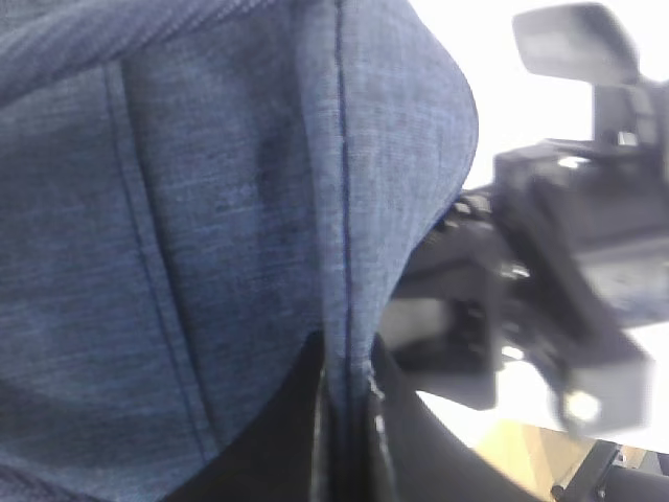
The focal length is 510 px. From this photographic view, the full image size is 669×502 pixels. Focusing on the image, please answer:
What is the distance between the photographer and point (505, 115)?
21.02 inches

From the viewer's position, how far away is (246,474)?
6.6 centimetres

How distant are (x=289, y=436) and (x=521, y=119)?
0.539 metres

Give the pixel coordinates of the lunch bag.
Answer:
(210, 209)

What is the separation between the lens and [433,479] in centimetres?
6.5

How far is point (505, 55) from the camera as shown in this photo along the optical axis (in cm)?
53.7

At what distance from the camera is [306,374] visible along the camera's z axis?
94mm

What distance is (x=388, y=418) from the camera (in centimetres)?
8.1

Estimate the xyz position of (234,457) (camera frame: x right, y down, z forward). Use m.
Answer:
(-0.014, 0.030, 0.070)

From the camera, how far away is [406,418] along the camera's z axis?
81mm

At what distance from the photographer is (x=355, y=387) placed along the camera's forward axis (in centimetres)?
9.9

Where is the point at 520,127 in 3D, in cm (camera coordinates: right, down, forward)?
(19.7, -11.3, 54.9)
